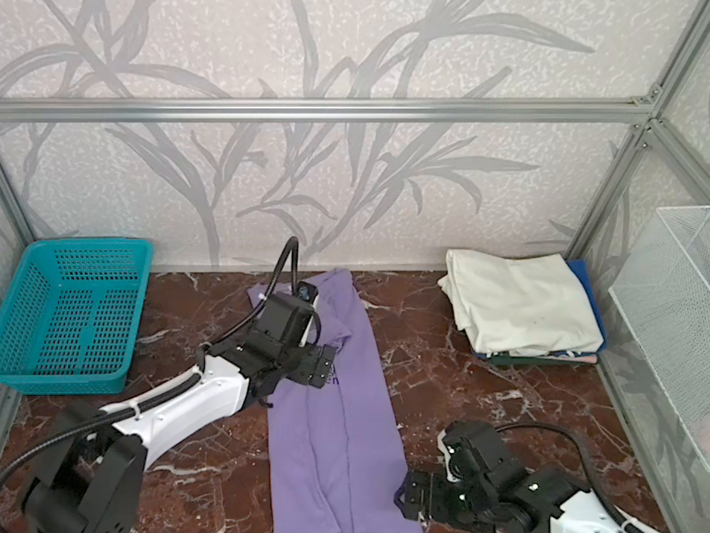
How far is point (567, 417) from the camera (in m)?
1.011
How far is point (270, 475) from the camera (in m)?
0.919
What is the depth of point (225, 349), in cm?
67.5
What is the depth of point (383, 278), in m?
1.235
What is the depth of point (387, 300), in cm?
119.5
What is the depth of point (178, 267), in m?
1.279
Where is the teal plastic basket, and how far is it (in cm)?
(71, 322), 114.3 cm
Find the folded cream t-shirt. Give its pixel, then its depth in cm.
(534, 304), 106.1 cm
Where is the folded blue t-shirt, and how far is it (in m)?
(580, 267), 1.203 m
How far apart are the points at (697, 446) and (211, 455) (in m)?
0.725
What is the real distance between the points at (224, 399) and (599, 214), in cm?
94.1
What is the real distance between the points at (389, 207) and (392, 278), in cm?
16.2
